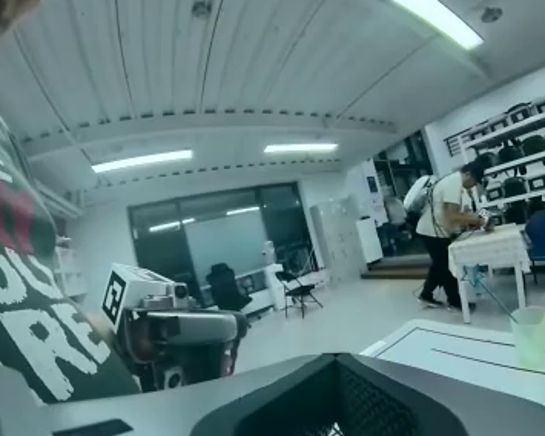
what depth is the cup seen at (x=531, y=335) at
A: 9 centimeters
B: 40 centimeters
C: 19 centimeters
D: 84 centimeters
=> C
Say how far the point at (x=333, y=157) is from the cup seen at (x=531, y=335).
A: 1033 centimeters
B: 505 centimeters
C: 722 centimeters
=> B
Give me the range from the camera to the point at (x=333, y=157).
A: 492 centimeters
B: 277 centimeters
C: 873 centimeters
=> A
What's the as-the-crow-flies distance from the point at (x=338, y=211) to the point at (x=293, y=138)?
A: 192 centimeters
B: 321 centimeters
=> A
